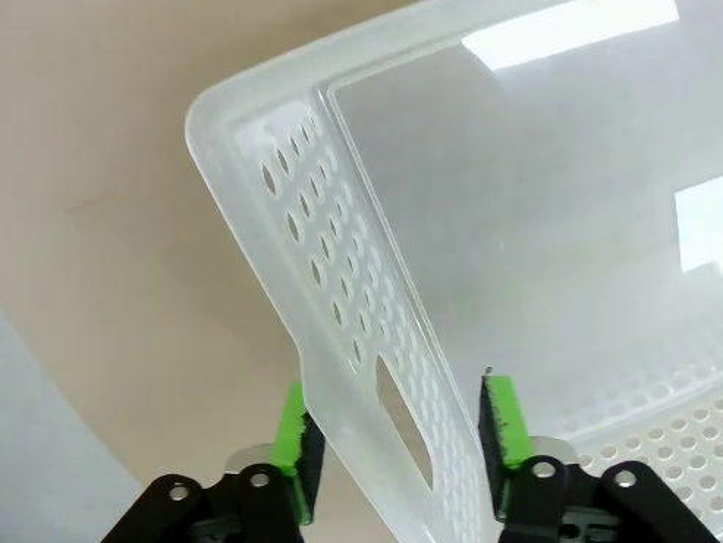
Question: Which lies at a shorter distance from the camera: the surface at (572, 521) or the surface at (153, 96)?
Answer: The surface at (572, 521)

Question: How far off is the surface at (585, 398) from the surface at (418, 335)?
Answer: 8.6 centimeters

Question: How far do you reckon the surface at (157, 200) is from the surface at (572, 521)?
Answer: 16.1 centimeters

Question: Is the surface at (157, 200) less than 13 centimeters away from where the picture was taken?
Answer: No

